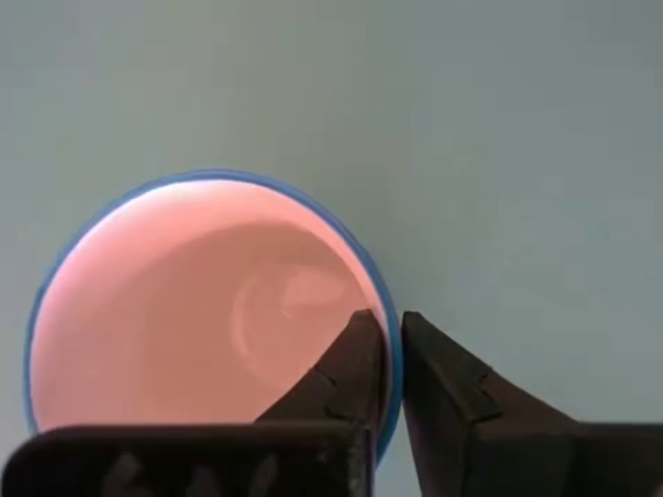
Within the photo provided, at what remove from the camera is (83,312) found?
11.6 cm

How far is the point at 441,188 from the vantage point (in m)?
0.21

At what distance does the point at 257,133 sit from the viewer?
221mm

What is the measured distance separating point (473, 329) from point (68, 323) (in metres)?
0.17

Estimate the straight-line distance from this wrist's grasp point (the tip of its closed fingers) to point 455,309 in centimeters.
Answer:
11.3

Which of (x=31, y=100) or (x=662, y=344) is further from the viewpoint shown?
(x=31, y=100)

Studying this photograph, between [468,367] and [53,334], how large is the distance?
9.8 cm

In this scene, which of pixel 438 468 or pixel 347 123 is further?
pixel 347 123

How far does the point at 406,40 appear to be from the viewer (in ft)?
0.70

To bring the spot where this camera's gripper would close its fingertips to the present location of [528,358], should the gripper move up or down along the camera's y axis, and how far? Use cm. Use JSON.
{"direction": "down", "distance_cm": 3.2}

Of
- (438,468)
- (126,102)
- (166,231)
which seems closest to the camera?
(438,468)

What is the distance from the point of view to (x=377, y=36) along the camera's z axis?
0.703 feet

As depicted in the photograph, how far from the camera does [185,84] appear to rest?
0.22 meters

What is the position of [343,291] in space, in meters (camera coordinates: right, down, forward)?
(0.004, 0.014, 0.145)

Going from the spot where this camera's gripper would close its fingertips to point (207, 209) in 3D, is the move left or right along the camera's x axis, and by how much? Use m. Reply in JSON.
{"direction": "left", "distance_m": 0.046}

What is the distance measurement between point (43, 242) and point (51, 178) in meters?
0.03

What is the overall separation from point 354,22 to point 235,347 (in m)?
0.16

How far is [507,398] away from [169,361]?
0.10 meters

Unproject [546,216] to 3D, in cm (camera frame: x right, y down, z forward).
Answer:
(10.1, -1.5, 20.7)

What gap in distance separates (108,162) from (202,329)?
0.13 metres

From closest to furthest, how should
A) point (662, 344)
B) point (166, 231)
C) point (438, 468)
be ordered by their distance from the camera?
point (438, 468), point (166, 231), point (662, 344)

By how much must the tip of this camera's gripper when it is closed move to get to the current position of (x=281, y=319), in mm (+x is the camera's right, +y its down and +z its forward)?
(-31, 3, 39)

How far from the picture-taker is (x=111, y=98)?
9.01 inches

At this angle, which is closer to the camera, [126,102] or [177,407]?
[177,407]

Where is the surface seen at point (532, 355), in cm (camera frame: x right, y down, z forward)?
(9.6, 5.1, 20.8)

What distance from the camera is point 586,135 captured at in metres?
0.20

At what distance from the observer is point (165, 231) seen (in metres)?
0.12
